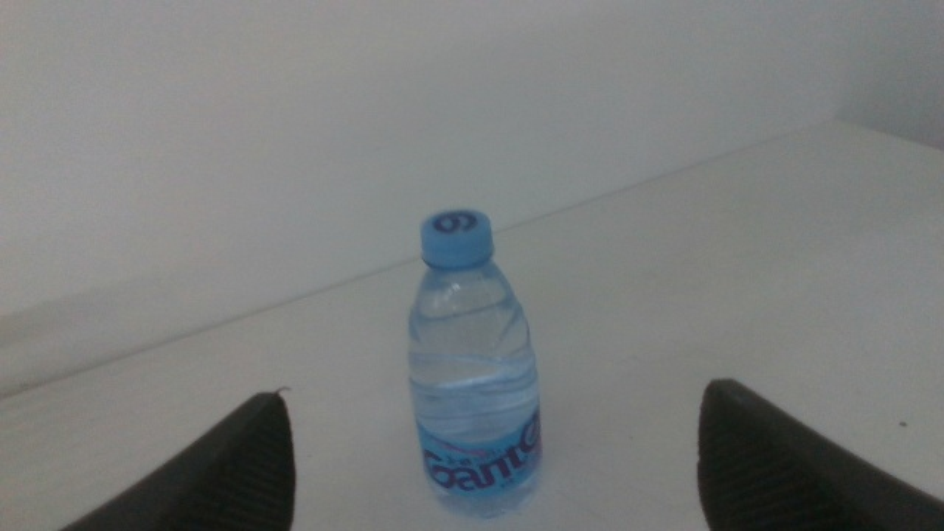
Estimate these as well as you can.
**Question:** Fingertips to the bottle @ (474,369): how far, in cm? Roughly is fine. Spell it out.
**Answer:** seventeen centimetres

